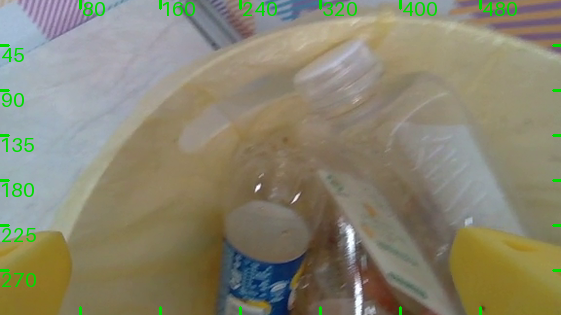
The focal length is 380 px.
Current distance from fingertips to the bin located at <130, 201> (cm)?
9.7
